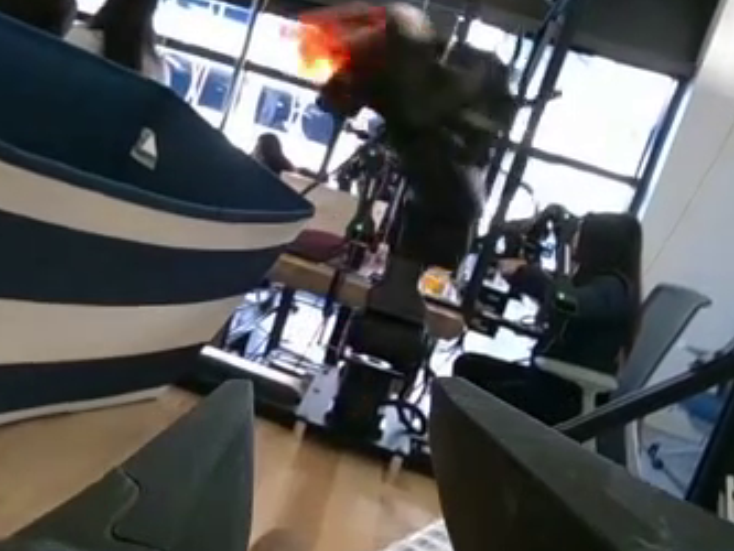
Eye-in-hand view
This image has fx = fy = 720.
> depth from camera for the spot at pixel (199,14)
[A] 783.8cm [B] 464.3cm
[B] 464.3cm
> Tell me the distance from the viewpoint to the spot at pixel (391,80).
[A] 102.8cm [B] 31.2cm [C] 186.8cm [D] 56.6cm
[D] 56.6cm
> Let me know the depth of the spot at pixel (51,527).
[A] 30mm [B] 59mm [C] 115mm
[B] 59mm
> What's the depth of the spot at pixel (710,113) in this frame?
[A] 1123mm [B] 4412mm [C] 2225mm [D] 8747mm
[B] 4412mm
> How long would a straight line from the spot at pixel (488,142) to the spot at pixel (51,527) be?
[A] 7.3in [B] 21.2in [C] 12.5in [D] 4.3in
[B] 21.2in
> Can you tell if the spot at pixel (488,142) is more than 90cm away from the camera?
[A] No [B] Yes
[A] No
